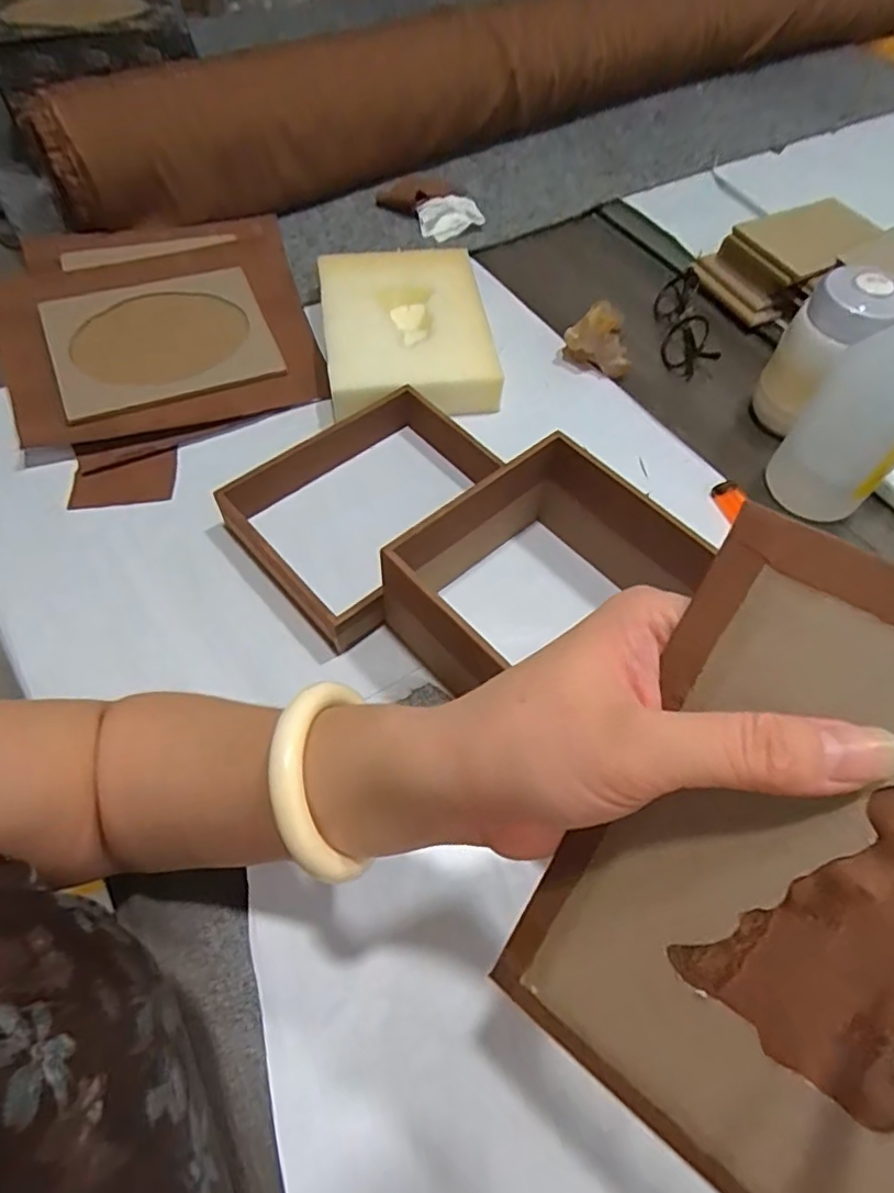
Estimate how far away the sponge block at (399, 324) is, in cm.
61.7
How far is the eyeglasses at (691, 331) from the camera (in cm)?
67.0
